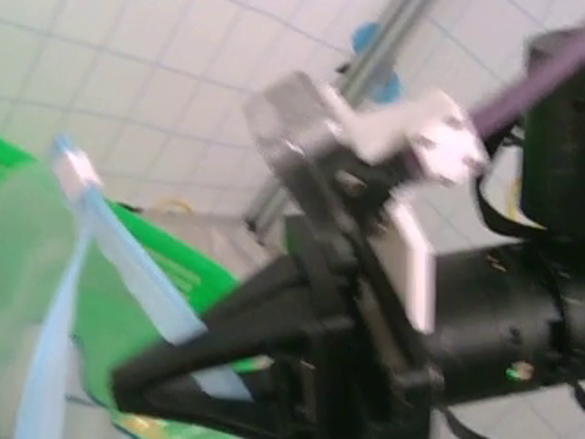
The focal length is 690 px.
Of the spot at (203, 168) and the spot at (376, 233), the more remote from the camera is the spot at (203, 168).
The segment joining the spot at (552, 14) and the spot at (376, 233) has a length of 71 cm.
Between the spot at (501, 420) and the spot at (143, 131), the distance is 55 cm.
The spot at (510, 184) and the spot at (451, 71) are 17 cm apart.
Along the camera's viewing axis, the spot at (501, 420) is 83 cm out.
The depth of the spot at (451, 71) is 90 cm.
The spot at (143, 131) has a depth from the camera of 82 cm.
